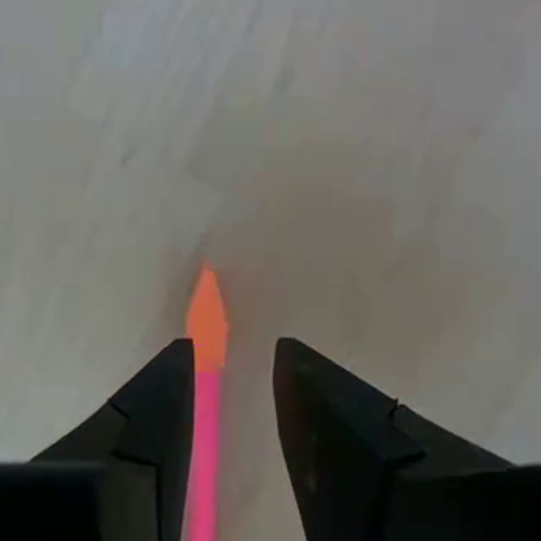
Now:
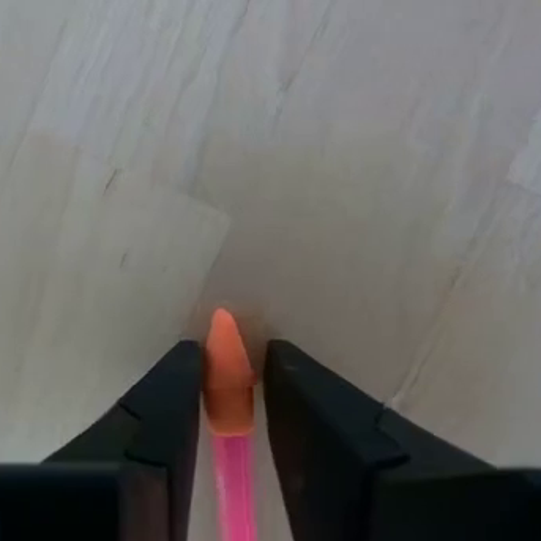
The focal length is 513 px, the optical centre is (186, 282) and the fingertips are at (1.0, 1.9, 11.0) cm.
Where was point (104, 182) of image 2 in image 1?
[124, 154]
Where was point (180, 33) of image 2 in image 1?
[201, 26]
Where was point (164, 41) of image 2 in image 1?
[186, 32]
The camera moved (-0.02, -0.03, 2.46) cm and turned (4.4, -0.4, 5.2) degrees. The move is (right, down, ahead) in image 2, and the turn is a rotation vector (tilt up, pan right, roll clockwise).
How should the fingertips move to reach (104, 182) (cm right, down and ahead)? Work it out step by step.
In image 1: (124, 154)
Lens distortion: small
With the camera's turn undone = (124, 154) rotated by (-4.4, 0.4, -5.2) degrees = (119, 201)
Shift in y = 201 − 182 = 19 px
Pixels from centre = 201 − 282 = -81 px
Depth = (focal length × move down − pixels from centre × move ahead) ÷ shift = (513 × (-0.03) − (-81) × 2.46) ÷ 19 = (-15.39 − (-199.26)) ÷ 19 = 183.87 ÷ 19 = 9.7 cm
Right of the camera = (x − centre x) × depth ÷ focal length = (104 − 186) × 9.7 ÷ 513 = -1.6 cm
Down from the camera = (y − centre y) × depth ÷ focal length = (182 − 282) × 9.7 ÷ 513 = -1.9 cm
Offset = (right, down, depth) − fingertips = (-1.6, -1.9, 9.7) − (1.0, 1.9, 11.0) = (-2.6, -3.8, -1.3) cm
Would the fingertips close on that exact spot? no
